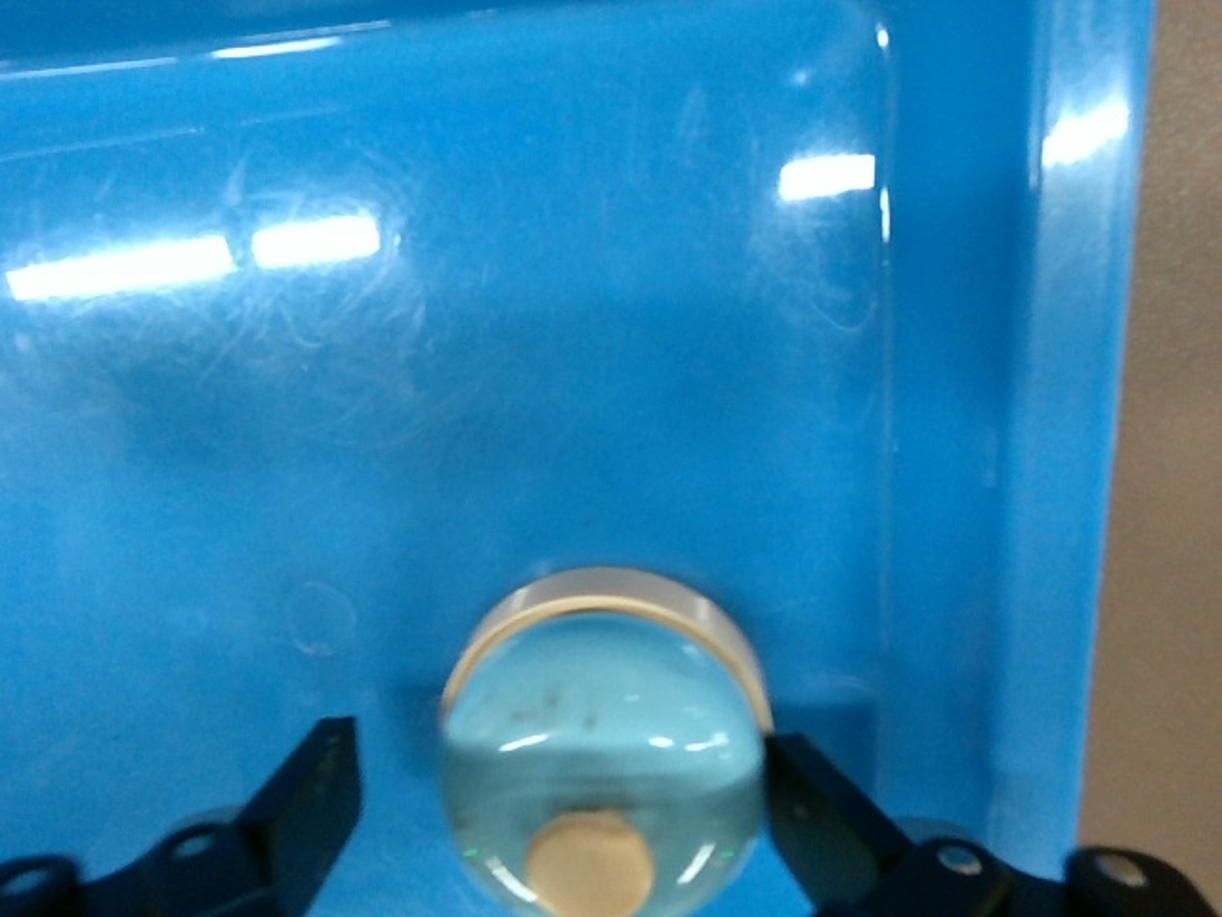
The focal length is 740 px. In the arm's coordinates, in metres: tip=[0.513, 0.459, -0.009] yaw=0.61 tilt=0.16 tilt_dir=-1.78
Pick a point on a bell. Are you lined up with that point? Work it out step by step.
Bell: at (604, 757)
Spot straight below the gripper: (566, 730)
Offset right in the picture ~ 0.014 m
Offset up in the picture ~ 0.023 m (measured parallel to the ground, though from here the point appears below the landing spot)
Picture right, in the arm's axes = (cos(yaw), sin(yaw)) = (cos(0.61), sin(0.61)) = (0.820, 0.573)
Picture up, in the arm's axes = (-sin(yaw), cos(yaw)) = (-0.573, 0.820)
Move = offset right * picture right + offset up * picture up = 0.014 * (0.820, 0.573) + 0.023 * (-0.573, 0.820) = (-0.002, 0.027) m
Target = tip + move = (0.513, 0.459) + (-0.002, 0.027) = (0.511, 0.486) m
Length of the move = sqrt((-0.002)**2 + 0.027**2) = 0.027 m
Lined up (within 0.02 m)? 0.027 >= 0.02, so no
